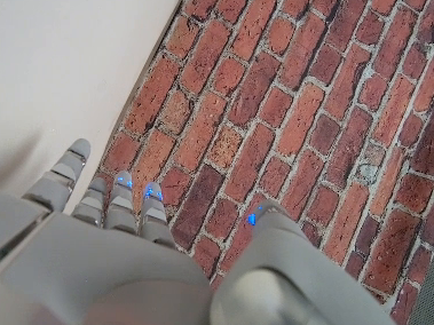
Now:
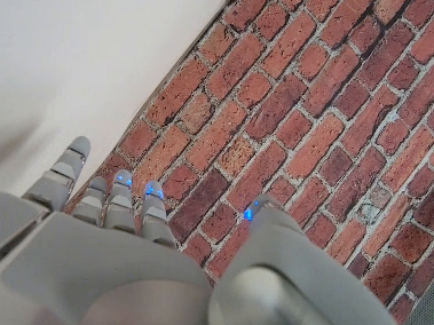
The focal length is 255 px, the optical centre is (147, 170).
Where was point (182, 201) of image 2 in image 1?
[180, 206]
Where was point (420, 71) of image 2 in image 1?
[385, 23]
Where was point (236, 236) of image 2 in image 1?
[242, 228]
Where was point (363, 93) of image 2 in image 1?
[336, 56]
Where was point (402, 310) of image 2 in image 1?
[421, 263]
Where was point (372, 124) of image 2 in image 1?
[351, 84]
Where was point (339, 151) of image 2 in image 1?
[325, 118]
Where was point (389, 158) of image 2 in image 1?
[375, 114]
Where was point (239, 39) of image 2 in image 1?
[204, 28]
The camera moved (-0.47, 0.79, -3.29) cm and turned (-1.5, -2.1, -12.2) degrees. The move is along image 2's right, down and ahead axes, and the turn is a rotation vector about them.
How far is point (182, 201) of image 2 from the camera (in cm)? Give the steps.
Match in image 1: (180, 206)
Lens distortion: small
Corrected for the turn = (180, 206) rotated by (1.5, 2.1, 12.2) degrees = (182, 207)
Parallax in y = 207 - 201 = 6 px, too small to triangulate
Estimated depth ≈ 62.3 cm
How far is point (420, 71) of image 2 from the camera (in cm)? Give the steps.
Match in image 1: (385, 23)
Lens distortion: small, but non-square pixels can throw off triangulation
Estimated depth ≈ 65.2 cm
